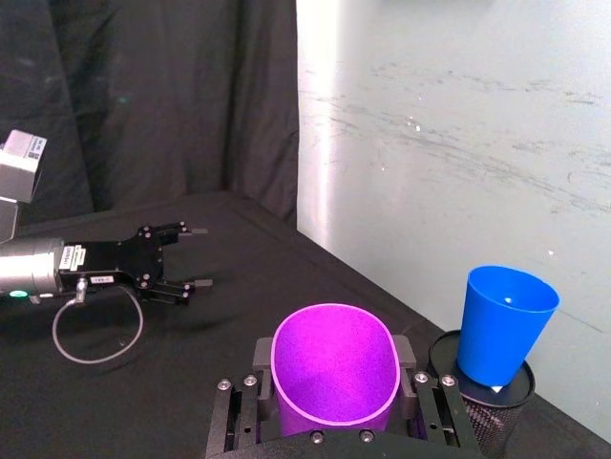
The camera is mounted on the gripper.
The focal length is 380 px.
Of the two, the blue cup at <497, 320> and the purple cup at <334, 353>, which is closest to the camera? The purple cup is in front.
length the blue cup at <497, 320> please About 9.4 cm, I think.
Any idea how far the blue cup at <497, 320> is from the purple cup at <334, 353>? It comes to 15.6 cm.
